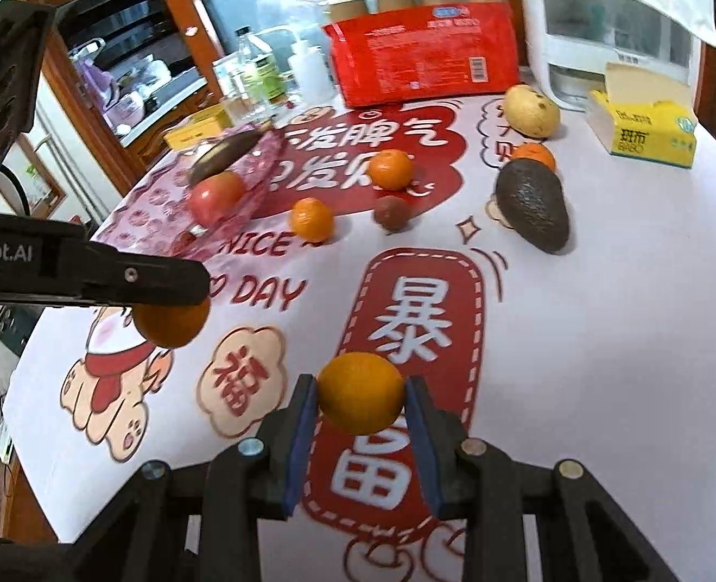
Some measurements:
Question: Give me the range from the camera to pixel (608, 106). Answer in mm. Format: JSON
Answer: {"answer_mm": 258}

Question: the depth at pixel (518, 200) (mm)? Format: JSON
Answer: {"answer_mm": 217}

Question: For this image, determine the depth of pixel (153, 472). Answer in mm. Format: JSON
Answer: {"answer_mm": 62}

